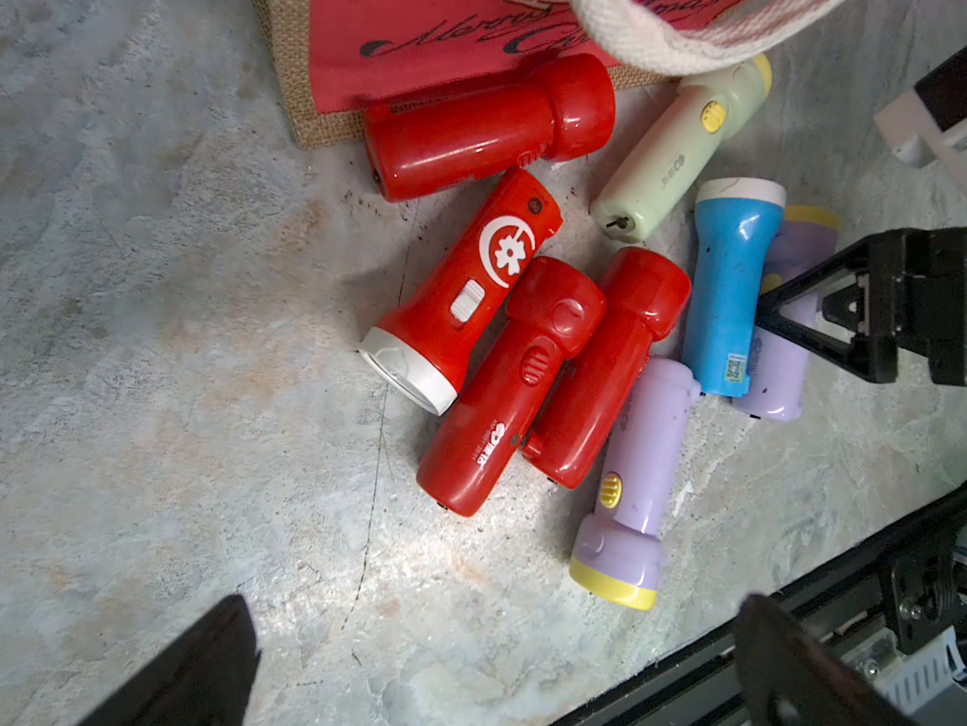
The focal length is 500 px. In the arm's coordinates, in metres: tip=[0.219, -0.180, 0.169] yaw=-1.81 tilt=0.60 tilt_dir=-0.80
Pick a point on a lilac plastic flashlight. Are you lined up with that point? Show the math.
Lilac plastic flashlight: at (616, 556)
Going straight down, the gripper lands at: (380, 449)
Error right in the image ~ 0.111 m
Error up in the image ~ -0.051 m
Image right, in the arm's axes = (cos(yaw), sin(yaw)) = (cos(-1.81), sin(-1.81)) = (-0.237, -0.972)
Image up, in the arm's axes = (-sin(yaw), cos(yaw)) = (0.972, -0.237)
Move = error right * image right + error up * image up = 0.111 * (-0.237, -0.972) + (-0.051) * (0.972, -0.237) = (-0.076, -0.096) m
Goal = tip + move = (0.219, -0.180) + (-0.076, -0.096) = (0.143, -0.276) m
Distance to move = sqrt((-0.076)**2 + (-0.096)**2) = 0.122 m
Lined up (within 0.02 m)? 0.122 >= 0.02, so no
